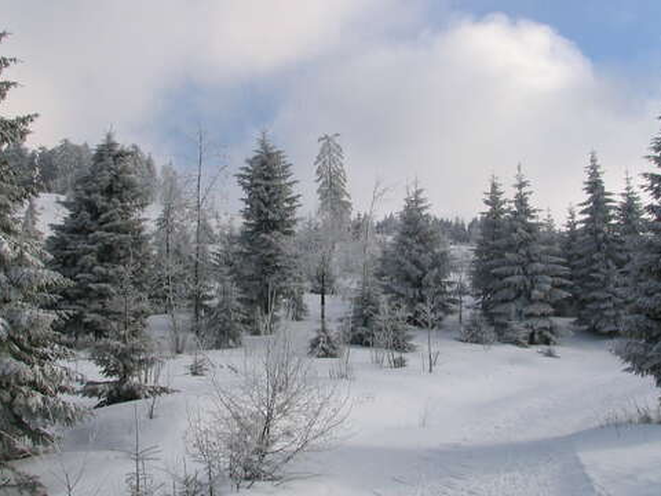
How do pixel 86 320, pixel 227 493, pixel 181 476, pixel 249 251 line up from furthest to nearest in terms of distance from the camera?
pixel 249 251 > pixel 86 320 > pixel 181 476 > pixel 227 493

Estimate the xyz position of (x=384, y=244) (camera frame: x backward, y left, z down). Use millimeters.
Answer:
(-48918, -5044, -321)

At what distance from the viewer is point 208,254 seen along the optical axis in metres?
33.1

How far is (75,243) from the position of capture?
2343 cm

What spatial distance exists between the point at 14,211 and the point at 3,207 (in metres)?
0.51

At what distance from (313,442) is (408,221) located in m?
26.1

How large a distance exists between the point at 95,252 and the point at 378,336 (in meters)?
12.8

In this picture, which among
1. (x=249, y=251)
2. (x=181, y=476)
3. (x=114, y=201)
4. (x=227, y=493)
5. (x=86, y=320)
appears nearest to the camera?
(x=227, y=493)

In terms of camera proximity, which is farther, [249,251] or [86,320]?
[249,251]

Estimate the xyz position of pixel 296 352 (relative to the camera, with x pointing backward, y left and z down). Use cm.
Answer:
(-835, 54, 166)

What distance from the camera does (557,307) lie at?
3841 centimetres

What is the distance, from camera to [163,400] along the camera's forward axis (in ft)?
38.4

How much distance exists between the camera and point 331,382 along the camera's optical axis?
15169 millimetres

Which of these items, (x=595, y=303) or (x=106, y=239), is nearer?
(x=106, y=239)

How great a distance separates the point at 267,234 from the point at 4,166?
21.4 m

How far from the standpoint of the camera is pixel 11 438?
25.1 ft

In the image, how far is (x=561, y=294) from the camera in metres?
31.2

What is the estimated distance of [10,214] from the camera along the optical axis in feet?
28.6

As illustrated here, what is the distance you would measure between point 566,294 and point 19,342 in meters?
29.3

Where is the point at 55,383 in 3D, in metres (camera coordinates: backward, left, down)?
(-8.36, 4.45, 2.20)

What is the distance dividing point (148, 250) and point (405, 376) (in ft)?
43.5

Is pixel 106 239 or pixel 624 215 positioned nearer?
pixel 106 239

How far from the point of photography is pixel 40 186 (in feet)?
30.7
